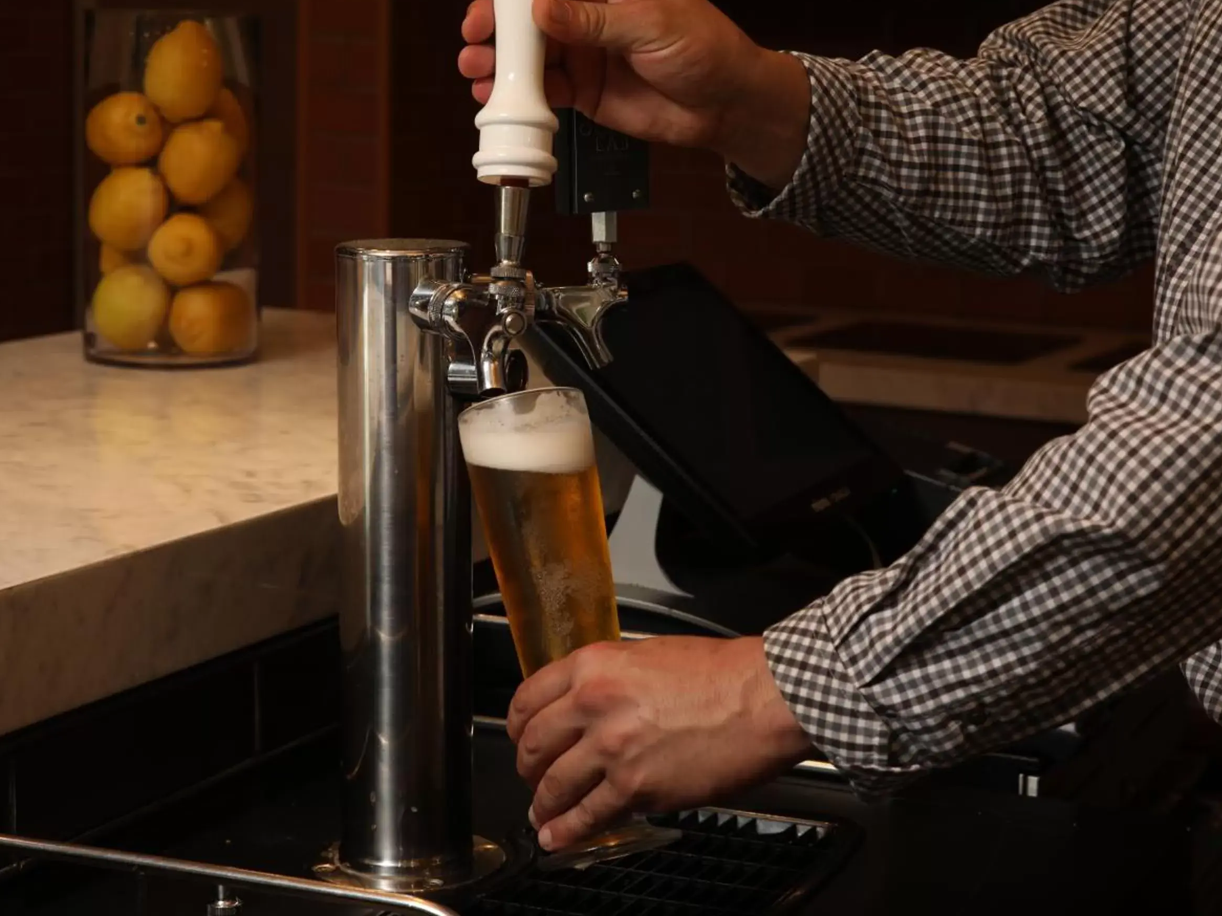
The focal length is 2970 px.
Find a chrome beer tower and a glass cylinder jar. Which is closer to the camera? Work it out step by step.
Chrome beer tower: pixel (425, 531), depth ≈ 163.8 cm
Glass cylinder jar: pixel (169, 189), depth ≈ 232.7 cm
Depths: 163.8 < 232.7
Closer to the camera: chrome beer tower
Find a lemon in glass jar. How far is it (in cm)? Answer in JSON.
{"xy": [184, 71], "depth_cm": 230.6}
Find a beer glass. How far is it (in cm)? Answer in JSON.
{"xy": [549, 548], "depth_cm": 155.4}
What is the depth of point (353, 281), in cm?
162.3
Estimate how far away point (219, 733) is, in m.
1.808
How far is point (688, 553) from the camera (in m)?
2.145
